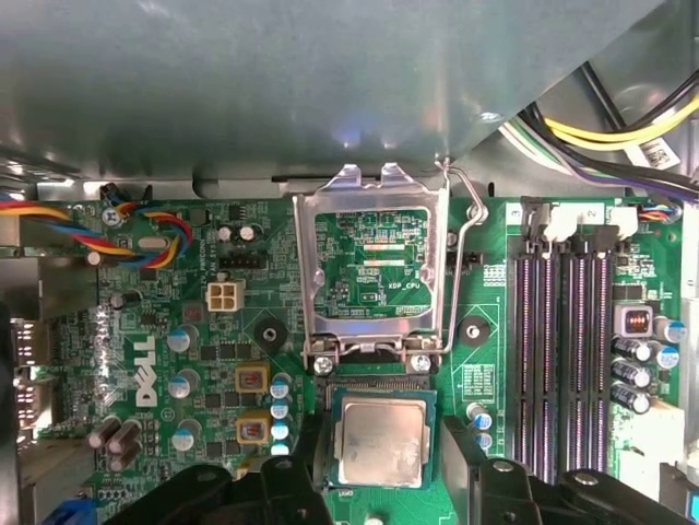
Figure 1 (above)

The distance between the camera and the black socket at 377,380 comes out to 6 inches.
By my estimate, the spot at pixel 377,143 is 4 inches from the camera.
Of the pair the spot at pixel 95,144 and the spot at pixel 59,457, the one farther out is the spot at pixel 59,457.
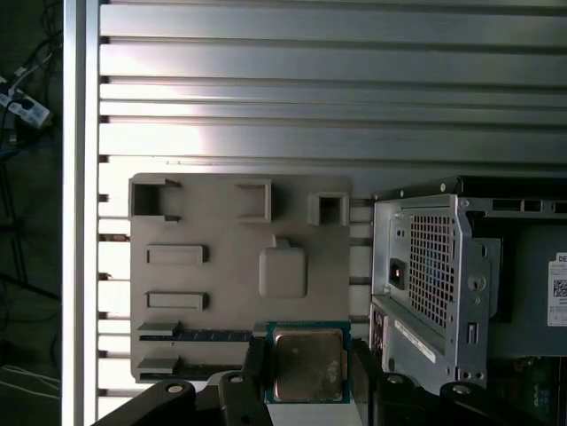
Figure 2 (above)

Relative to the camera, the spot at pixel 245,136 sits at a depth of 14 inches.
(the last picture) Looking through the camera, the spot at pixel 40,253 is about 47 inches away.
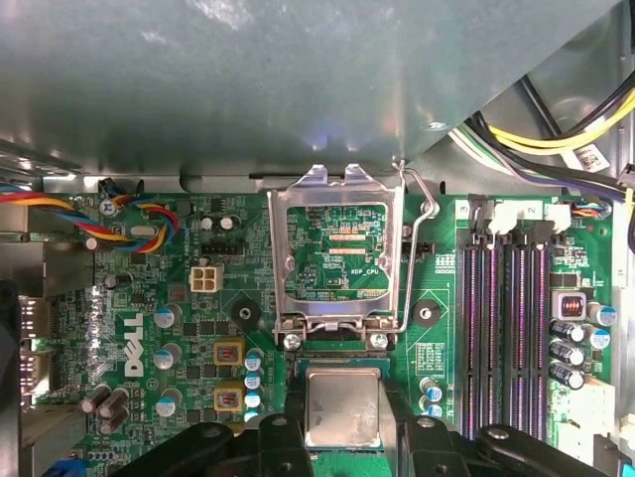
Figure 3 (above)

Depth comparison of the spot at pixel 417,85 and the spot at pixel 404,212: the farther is the spot at pixel 404,212.
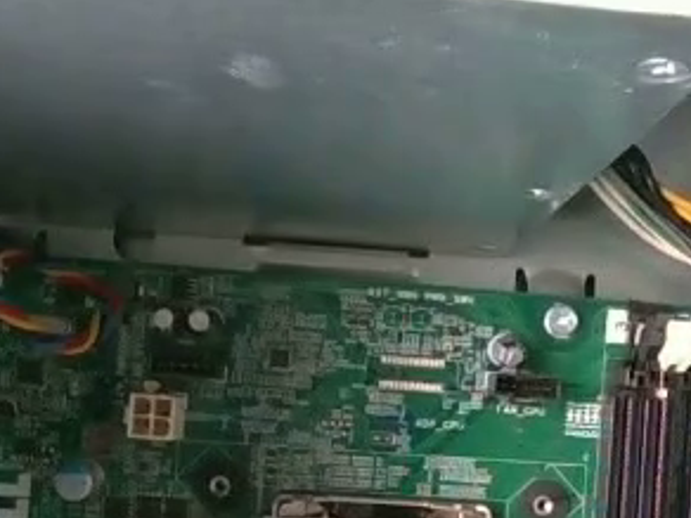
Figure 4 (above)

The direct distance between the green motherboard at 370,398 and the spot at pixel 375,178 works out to 3 inches.
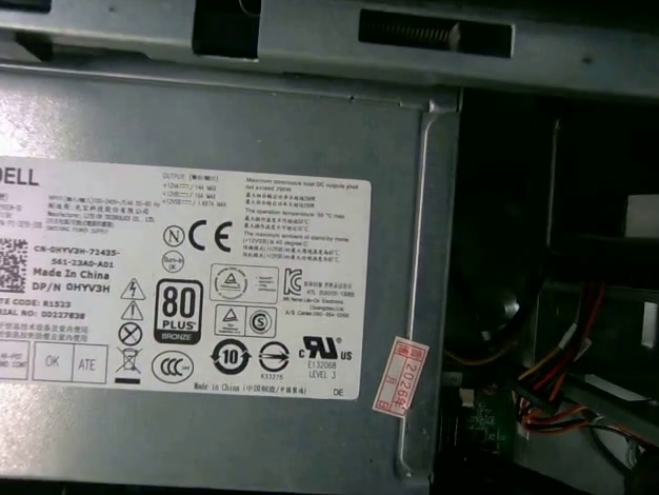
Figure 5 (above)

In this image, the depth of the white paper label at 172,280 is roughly 3 inches.
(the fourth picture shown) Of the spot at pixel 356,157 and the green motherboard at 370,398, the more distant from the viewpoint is the green motherboard at 370,398.
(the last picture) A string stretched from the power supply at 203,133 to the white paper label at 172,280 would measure 1 inch.
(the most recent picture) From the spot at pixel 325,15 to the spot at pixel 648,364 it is 11 inches.
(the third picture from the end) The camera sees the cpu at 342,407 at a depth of 6 inches.
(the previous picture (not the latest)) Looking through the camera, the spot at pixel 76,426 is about 9 inches away.
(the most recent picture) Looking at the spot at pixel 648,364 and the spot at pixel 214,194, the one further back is the spot at pixel 648,364.
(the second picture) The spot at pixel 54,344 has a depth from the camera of 47 inches.
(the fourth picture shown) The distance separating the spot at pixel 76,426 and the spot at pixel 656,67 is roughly 7 inches.
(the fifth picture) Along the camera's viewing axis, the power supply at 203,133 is 3 inches out.
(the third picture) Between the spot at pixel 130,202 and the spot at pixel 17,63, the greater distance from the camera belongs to the spot at pixel 130,202.
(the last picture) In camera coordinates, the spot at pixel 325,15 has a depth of 3 inches.
